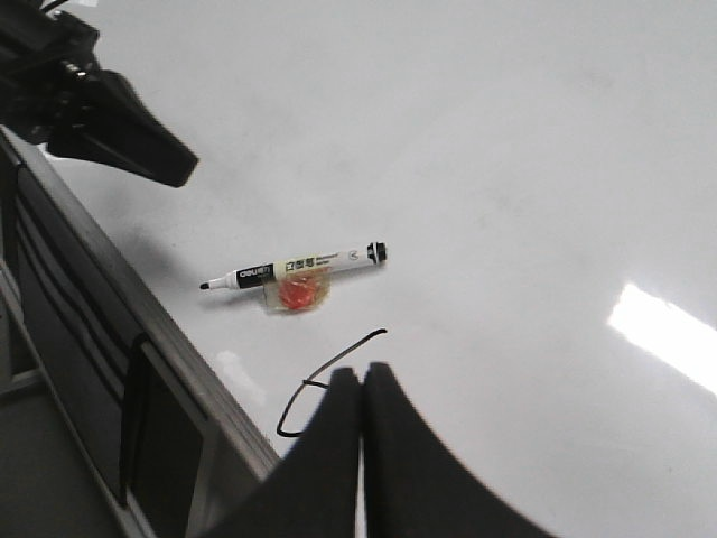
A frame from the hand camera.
Operator: What's the distance to the spot at (655, 30) from the camera position?
Robot: Approximately 15.8 inches.
Operator: Checking: how far is the spot at (158, 229) from my camera right now?
Robot: Approximately 18.5 inches.
Operator: Which one is closer up, the spot at (203, 259) or the spot at (11, 385)?
Robot: The spot at (203, 259).
Operator: the depth at the spot at (652, 410)?
Robot: Approximately 11.8 inches.
Operator: the depth at the spot at (62, 475)?
Robot: Approximately 45.4 inches.
Operator: is the spot at (573, 58) closer than 30 inches to the camera
Answer yes or no.
Robot: Yes.
